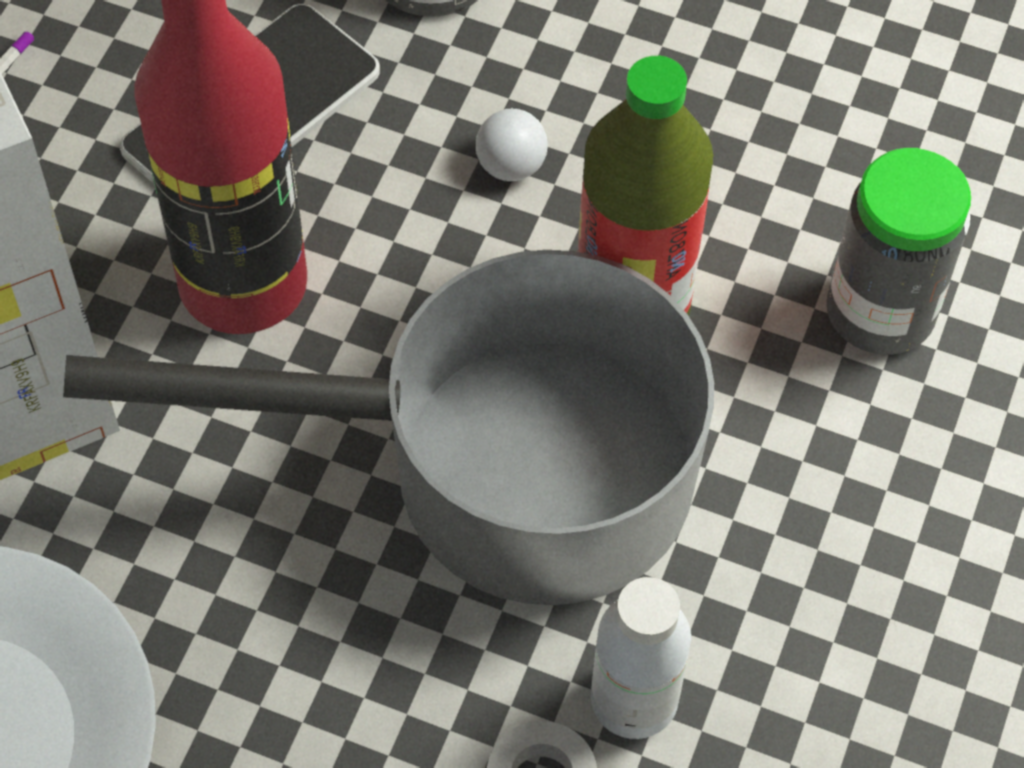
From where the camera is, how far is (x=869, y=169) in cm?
120.1

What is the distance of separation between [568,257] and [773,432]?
16.1cm

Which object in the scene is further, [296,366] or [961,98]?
[961,98]

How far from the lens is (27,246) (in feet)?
3.537

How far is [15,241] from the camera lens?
1.070m

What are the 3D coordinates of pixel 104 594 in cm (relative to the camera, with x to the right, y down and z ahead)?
(-22.1, 11.4, 120.9)

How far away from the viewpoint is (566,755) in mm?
1148

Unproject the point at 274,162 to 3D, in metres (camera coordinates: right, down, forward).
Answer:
(-0.124, -0.116, 1.171)

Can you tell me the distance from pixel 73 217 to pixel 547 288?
29.9cm

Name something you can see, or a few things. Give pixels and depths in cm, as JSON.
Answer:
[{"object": "jar", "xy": [898, 250], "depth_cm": 119.5}]

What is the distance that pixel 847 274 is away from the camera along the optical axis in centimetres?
124.1

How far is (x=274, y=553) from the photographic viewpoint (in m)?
1.222

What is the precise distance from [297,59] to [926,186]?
0.409 metres

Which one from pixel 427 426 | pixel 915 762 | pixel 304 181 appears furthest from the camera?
pixel 304 181

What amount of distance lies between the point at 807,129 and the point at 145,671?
0.522 m

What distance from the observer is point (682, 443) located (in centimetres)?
125.4

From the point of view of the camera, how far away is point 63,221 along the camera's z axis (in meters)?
1.328

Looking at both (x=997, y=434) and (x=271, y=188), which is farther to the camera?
(x=997, y=434)
